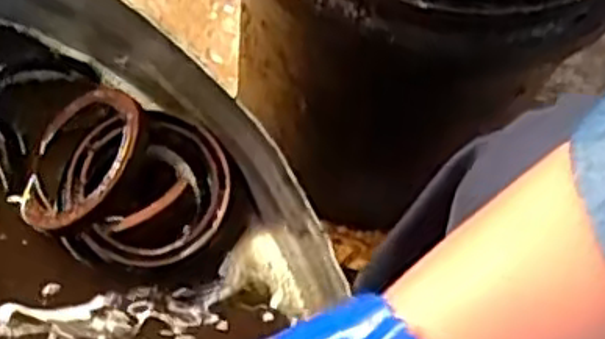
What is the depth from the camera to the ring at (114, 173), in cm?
49.7
